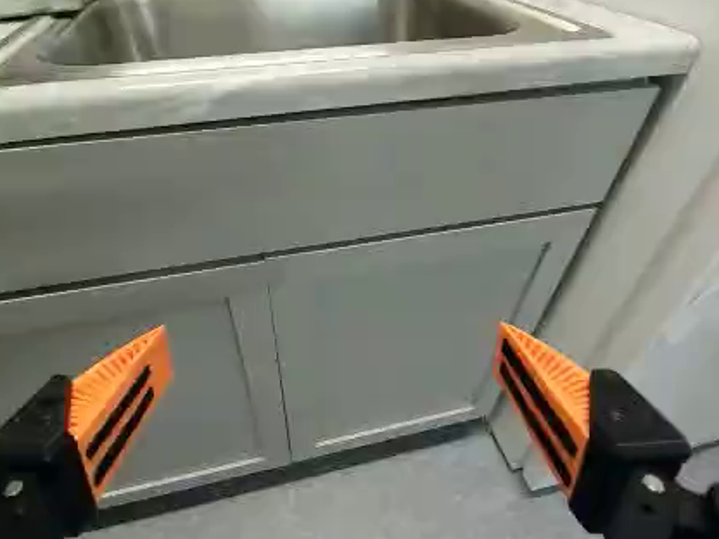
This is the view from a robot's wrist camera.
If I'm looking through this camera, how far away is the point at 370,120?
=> 39.8 cm.
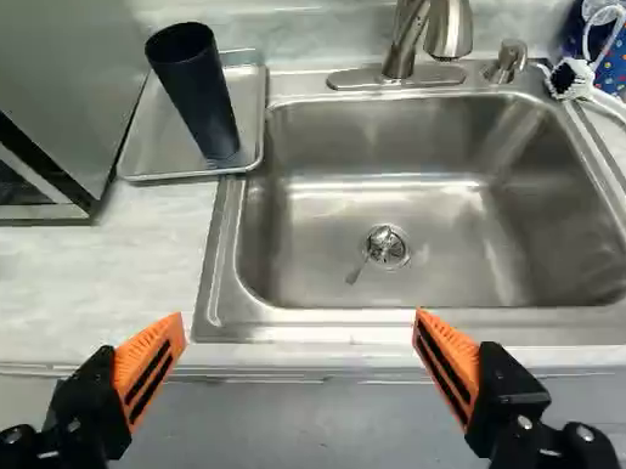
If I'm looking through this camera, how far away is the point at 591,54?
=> 54.0 cm.
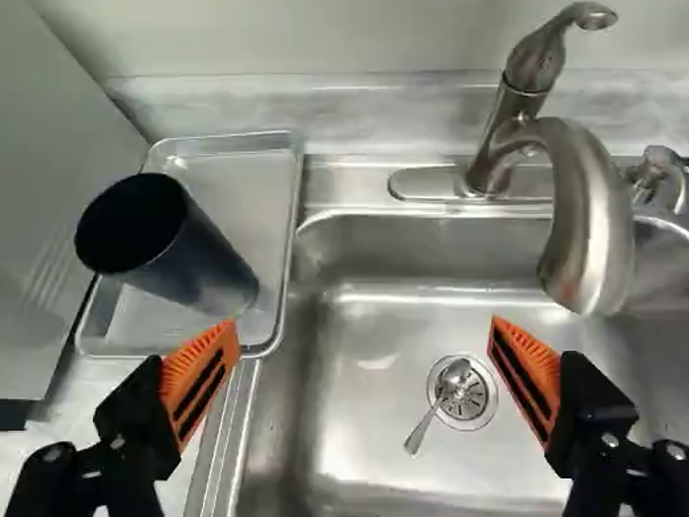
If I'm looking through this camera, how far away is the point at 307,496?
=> 44.7 cm.
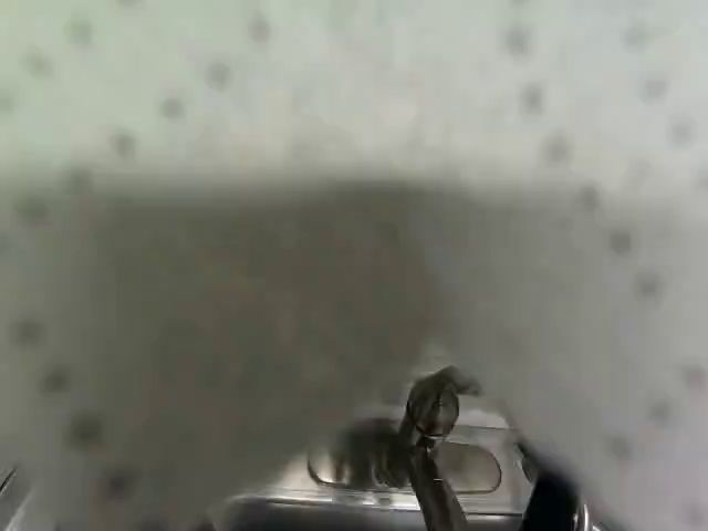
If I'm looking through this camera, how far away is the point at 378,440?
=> 37.2 cm.
